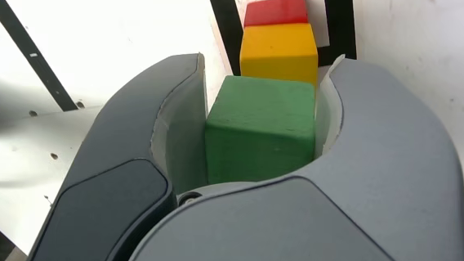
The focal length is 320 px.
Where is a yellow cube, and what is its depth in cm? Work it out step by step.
Position in the image: (279, 51)
Edges: (240, 55), (316, 55)
Apparent size = 316 − 240 = 76 px
Actual size ≈ 3.9 cm
Depth = focal length × actual size ÷ apparent size = 320 × 3.9 ÷ 76 = 16.4 cm
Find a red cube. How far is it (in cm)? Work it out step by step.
Position in the image: (276, 11)
Edges: (245, 13), (307, 8)
Apparent size = √((307 − 245)² + (13 − 8)²) = 62 px
Actual size ≈ 4.1 cm
Depth = focal length × actual size ÷ apparent size = 320 × 4.1 ÷ 62 = 21.2 cm
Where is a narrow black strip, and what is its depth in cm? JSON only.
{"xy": [19, 36], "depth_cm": 29.0}
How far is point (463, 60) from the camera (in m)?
0.230
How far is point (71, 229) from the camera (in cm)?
6.2
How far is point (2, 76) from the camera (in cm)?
32.3
